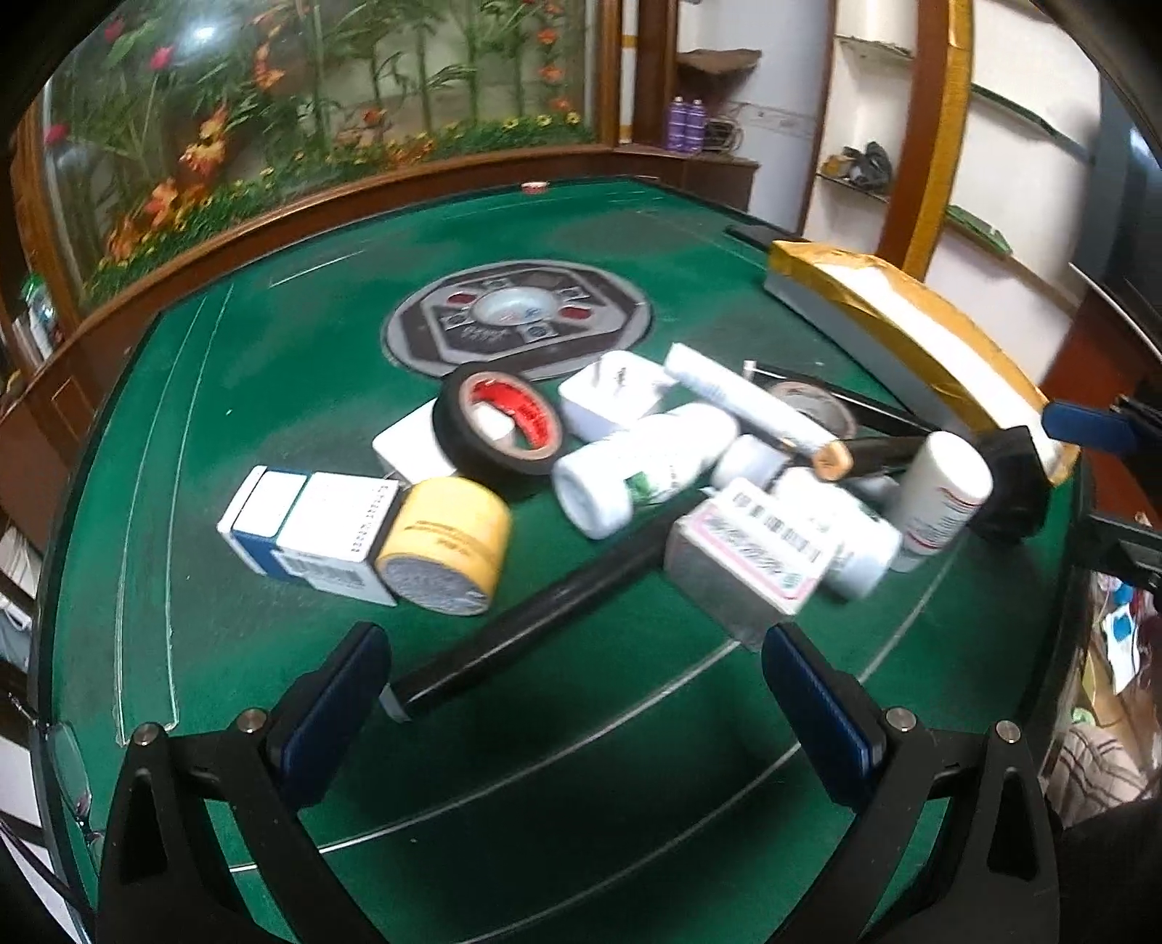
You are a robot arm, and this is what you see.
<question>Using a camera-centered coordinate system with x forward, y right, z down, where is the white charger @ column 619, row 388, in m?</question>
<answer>[0.181, 0.018, -0.042]</answer>
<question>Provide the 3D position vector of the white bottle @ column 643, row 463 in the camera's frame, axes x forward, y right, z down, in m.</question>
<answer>[0.146, 0.022, -0.009]</answer>
